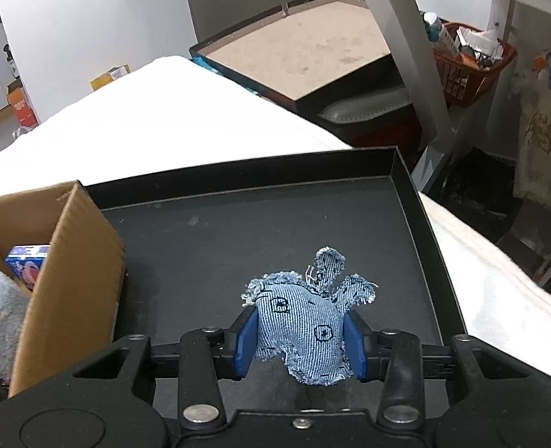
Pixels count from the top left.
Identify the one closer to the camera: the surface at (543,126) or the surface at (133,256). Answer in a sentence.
Between the surface at (543,126) and the surface at (133,256), the one that comes first in depth is the surface at (133,256).
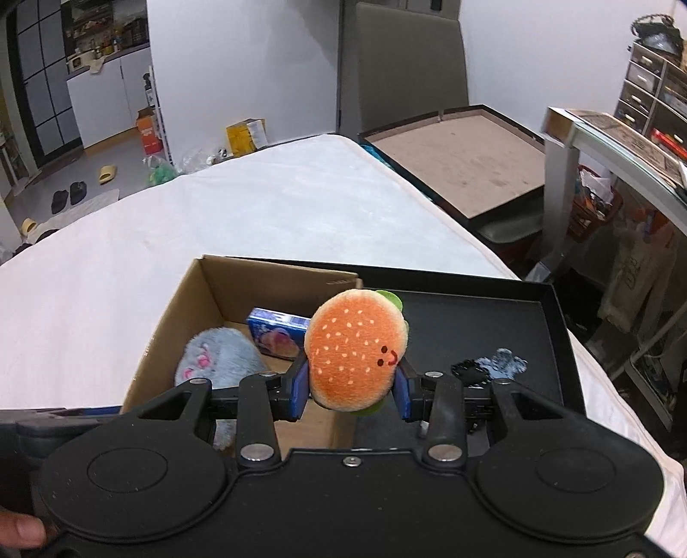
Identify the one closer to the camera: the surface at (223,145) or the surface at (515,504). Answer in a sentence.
Between the surface at (223,145) and the surface at (515,504), the one that comes first in depth is the surface at (515,504).
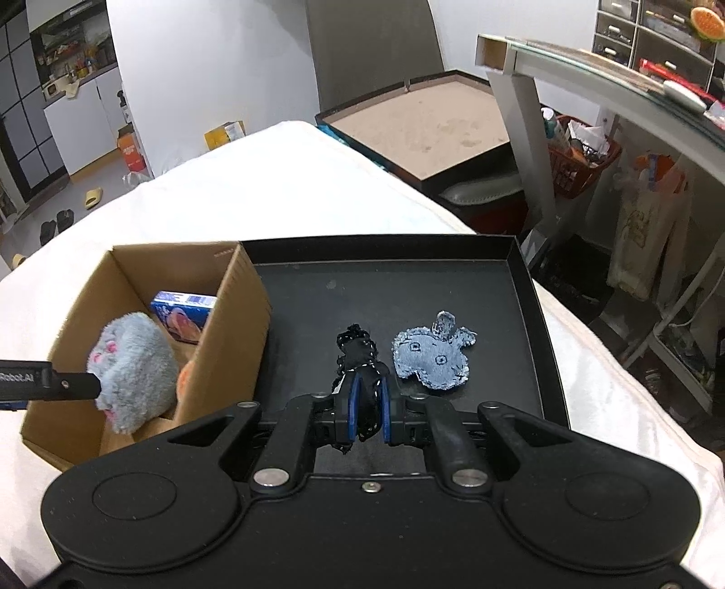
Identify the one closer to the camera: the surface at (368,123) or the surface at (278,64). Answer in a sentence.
Between the surface at (368,123) and the surface at (278,64), the one that comes first in depth is the surface at (368,123).
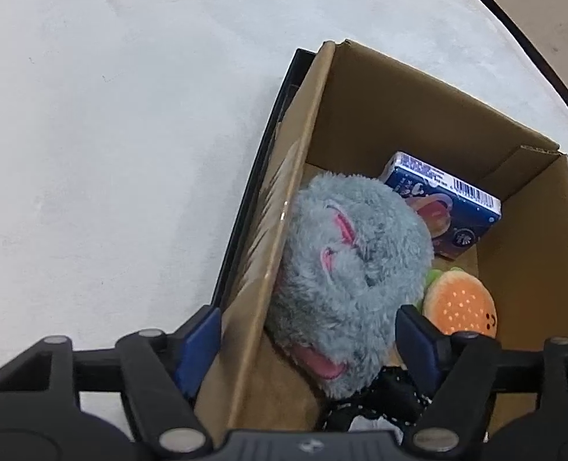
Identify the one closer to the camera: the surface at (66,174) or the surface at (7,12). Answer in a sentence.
Between the surface at (66,174) and the surface at (7,12), the one that comes first in depth is the surface at (66,174).
